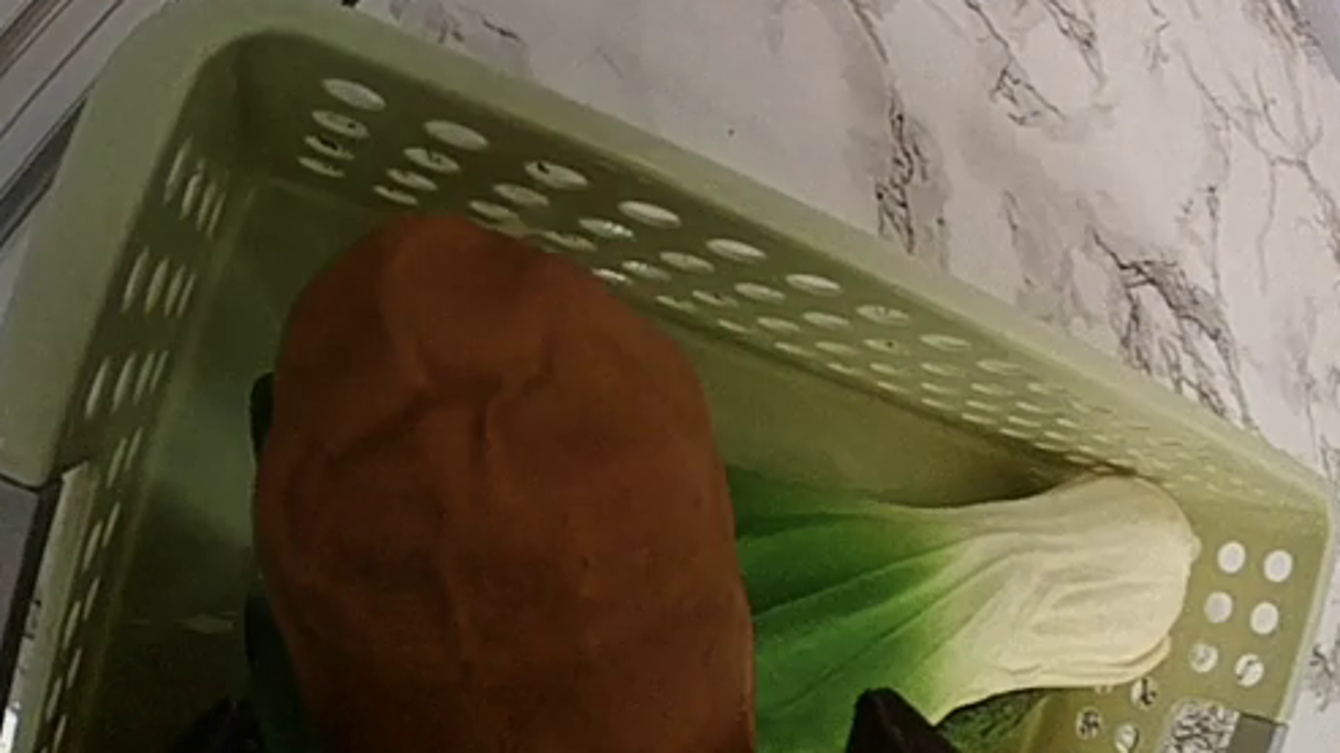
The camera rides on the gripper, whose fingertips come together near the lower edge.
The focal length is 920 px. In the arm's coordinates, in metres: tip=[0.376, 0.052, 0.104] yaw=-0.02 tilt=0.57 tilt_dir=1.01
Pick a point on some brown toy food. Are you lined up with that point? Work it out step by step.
Brown toy food: at (504, 607)
Where the gripper would land: (556, 747)
Error right in the image ≈ -0.005 m
Error up in the image ≈ 0.018 m
Image right, in the arm's axes = (cos(yaw), sin(yaw)) = (cos(-0.02), sin(-0.02)) = (1.000, -0.020)
Image up, in the arm's axes = (-sin(yaw), cos(yaw)) = (0.020, 1.000)
Move = error right · image right + error up · image up = -0.005 · (1.000, -0.020) + 0.018 · (0.020, 1.000) = (-0.005, 0.018) m
New position = tip + move = (0.376, 0.052) + (-0.005, 0.018) = (0.371, 0.070) m
Distance to move = √((-0.005)² + 0.018²) = 0.019 m
Lined up (within 0.02 m)? 0.019 < 0.02, so yes
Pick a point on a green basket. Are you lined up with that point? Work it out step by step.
Green basket: at (449, 159)
Where the gripper would land: (556, 747)
Error right in the image ≈ -0.001 m
Error up in the image ≈ 0.072 m
Image right, in the arm's axes = (cos(yaw), sin(yaw)) = (cos(-0.02), sin(-0.02)) = (1.000, -0.020)
Image up, in the arm's axes = (-sin(yaw), cos(yaw)) = (0.020, 1.000)
Move = error right · image right + error up · image up = -0.001 · (1.000, -0.020) + 0.072 · (0.020, 1.000) = (0.000, 0.072) m
New position = tip + move = (0.376, 0.052) + (0.000, 0.072) = (0.376, 0.124) m
Distance to move = √(0.000² + 0.072²) = 0.072 m
Lined up (within 0.02 m)? 0.072 ≥ 0.02, so no
